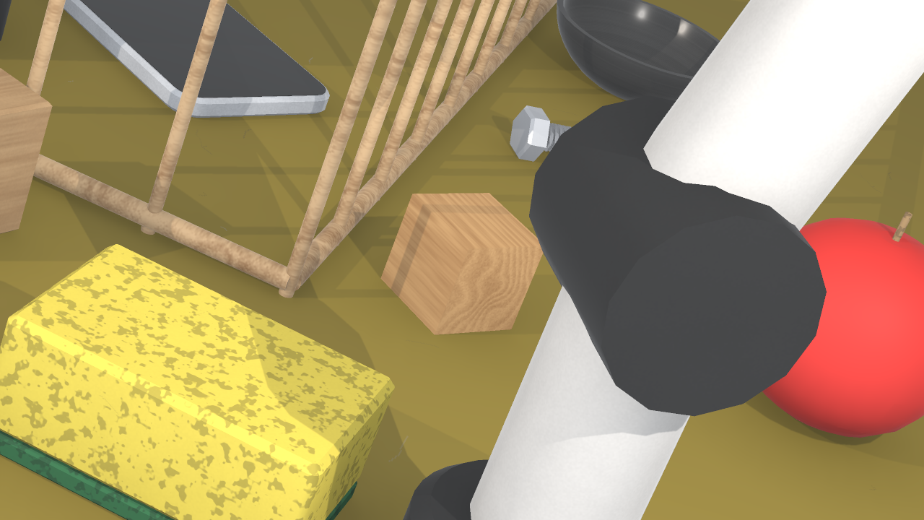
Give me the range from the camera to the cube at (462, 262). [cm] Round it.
Approx. 61 cm
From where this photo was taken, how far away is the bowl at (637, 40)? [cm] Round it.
Approx. 92 cm
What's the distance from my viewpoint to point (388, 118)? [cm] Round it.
Approx. 76 cm
